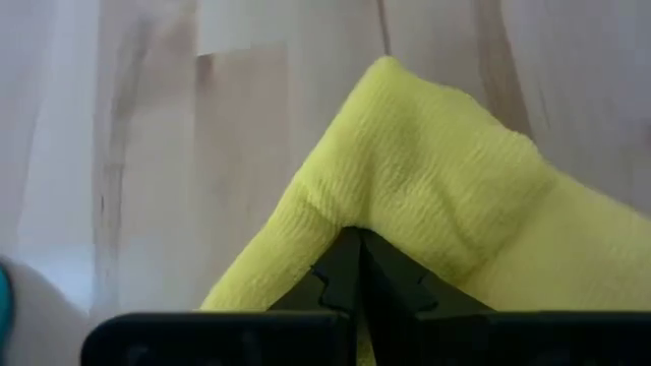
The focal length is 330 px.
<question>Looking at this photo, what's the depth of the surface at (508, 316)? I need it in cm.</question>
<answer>3.5</answer>
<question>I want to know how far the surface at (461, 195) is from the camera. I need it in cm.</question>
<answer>9.0</answer>
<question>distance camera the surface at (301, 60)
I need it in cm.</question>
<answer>11.2</answer>
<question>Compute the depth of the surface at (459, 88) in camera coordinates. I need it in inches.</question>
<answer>4.0</answer>
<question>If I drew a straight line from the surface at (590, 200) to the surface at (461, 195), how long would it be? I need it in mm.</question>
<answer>35</answer>
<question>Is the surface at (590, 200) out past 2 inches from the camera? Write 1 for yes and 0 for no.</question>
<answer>1</answer>
